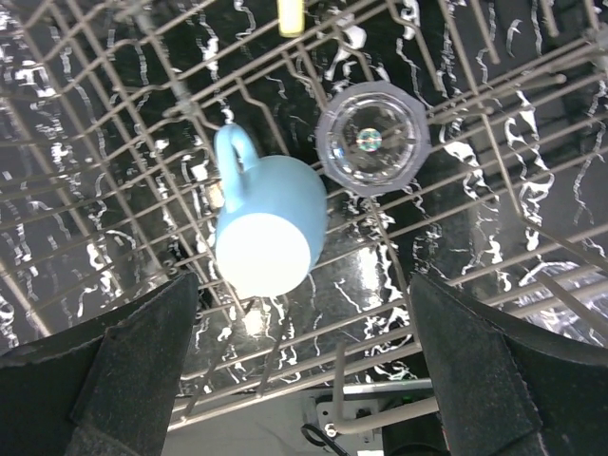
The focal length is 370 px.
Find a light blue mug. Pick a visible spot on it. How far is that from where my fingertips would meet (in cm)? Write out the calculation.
Where the fingertips would meet: at (303, 280), depth ≈ 14.9 cm
Light blue mug: at (273, 214), depth ≈ 22.0 cm
Forward = object depth - fingertip depth = 22.0 - 14.9 = 7.1 cm
Right of the fingertips ≈ -1.9 cm
Down from the fingertips ≈ -3.0 cm
Total distance = sqrt(forward^2 + right^2 + down^2) = sqrt(7.1^2 + (-1.9)^2 + (-3.0)^2) = 7.9 cm
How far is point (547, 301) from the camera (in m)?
0.20
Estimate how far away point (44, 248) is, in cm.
41.8
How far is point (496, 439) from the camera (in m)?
0.08
